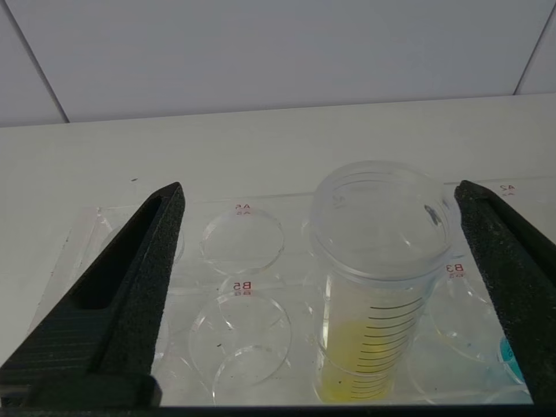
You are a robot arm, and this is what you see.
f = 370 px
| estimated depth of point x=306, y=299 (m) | 0.201 |
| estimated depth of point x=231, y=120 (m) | 0.319 |
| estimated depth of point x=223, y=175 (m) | 0.274 |
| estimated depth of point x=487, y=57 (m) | 0.299 |
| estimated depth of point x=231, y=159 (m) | 0.285 |
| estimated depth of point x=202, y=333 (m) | 0.191 |
